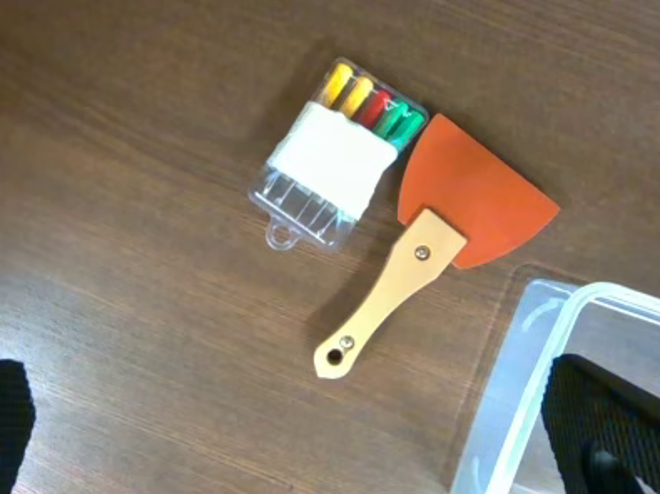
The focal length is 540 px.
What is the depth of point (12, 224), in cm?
39.5
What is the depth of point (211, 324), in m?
0.378
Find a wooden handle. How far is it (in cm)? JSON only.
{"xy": [430, 244], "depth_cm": 34.8}
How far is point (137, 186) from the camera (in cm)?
38.5
